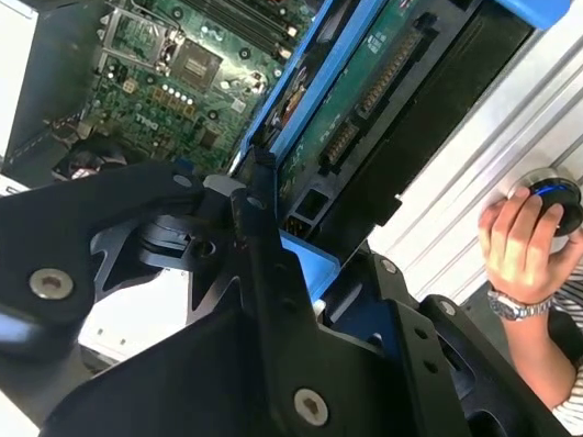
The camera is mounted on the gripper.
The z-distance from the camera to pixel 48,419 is 55 mm.
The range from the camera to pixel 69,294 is 68 mm.
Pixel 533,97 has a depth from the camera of 459 mm.
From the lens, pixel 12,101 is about 325 mm away.
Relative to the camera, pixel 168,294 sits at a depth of 640 mm.
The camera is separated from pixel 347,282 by 133 mm.
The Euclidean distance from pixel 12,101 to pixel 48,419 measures 348 mm.
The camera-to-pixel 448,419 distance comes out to 79 mm.
